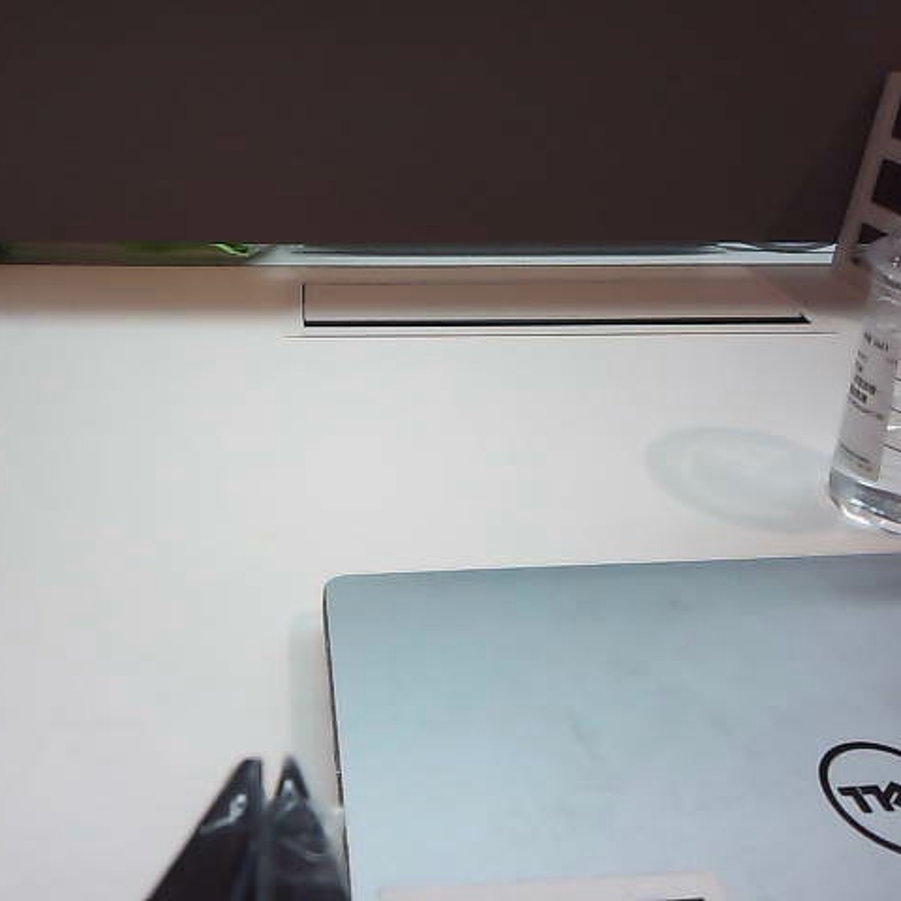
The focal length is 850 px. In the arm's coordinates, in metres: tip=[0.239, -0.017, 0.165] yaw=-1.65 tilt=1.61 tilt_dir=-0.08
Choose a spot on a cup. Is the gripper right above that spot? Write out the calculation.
Cup: at (890, 385)
Spot straight below the gripper: below the image
Gap right in the image ~ 0.240 m
Gap up in the image ~ 0.276 m
Image right, in the arm's axes = (cos(yaw), sin(yaw)) = (cos(-1.65), sin(-1.65)) = (-0.079, -0.997)
Image up, in the arm's axes = (-sin(yaw), cos(yaw)) = (0.997, -0.079)
Move = gap right * image right + gap up * image up = 0.240 * (-0.079, -0.997) + 0.276 * (0.997, -0.079) = (0.256, -0.261) m
Target = tip + move = (0.239, -0.017) + (0.256, -0.261) = (0.495, -0.278) m
Length of the move = sqrt(0.256**2 + (-0.261)**2) = 0.366 m
Lined up (within 0.02 m)? 0.366 >= 0.02, so no
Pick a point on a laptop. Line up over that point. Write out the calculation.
Laptop: at (637, 721)
Spot straight below the gripper: below the image
Gap right in the image ~ 0.099 m
Gap up in the image ~ 0.136 m
Image right, in the arm's axes = (cos(yaw), sin(yaw)) = (cos(-1.65), sin(-1.65)) = (-0.079, -0.997)
Image up, in the arm's axes = (-sin(yaw), cos(yaw)) = (0.997, -0.079)
Move = gap right * image right + gap up * image up = 0.099 * (-0.079, -0.997) + 0.136 * (0.997, -0.079) = (0.128, -0.109) m
Target = tip + move = (0.239, -0.017) + (0.128, -0.109) = (0.367, -0.126) m
Length of the move = sqrt(0.128**2 + (-0.109)**2) = 0.168 m
Lined up already (within 0.02 m)? 0.168 >= 0.02, so no
